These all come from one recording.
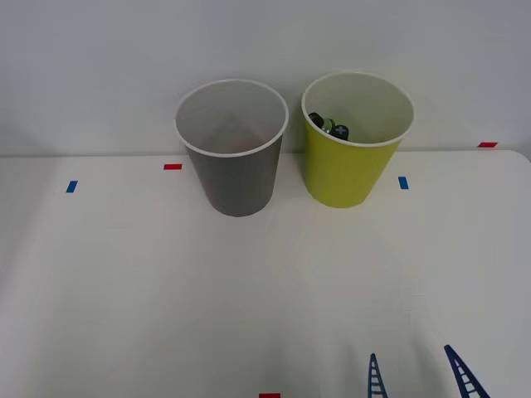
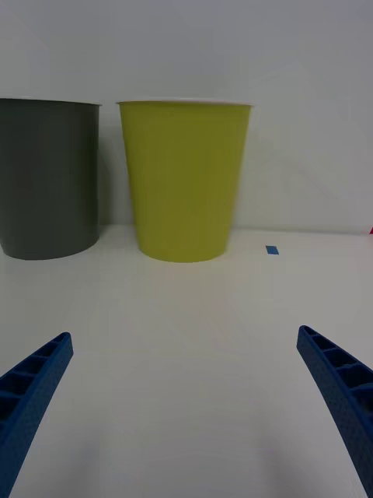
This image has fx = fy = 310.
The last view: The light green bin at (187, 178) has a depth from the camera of 419 mm.
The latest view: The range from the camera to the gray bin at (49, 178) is 425 mm.
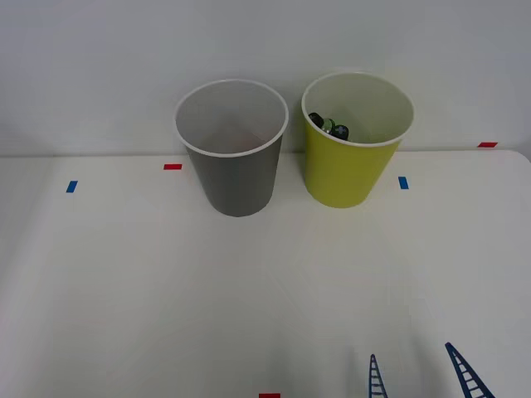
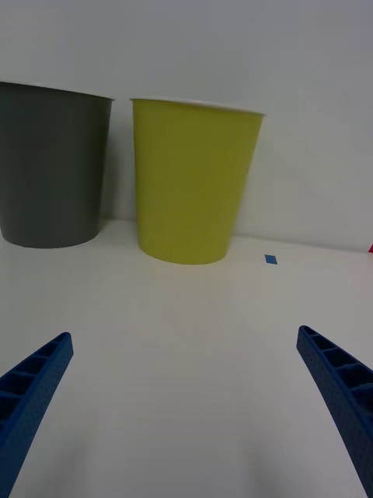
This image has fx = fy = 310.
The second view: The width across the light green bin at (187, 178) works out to 168 mm.
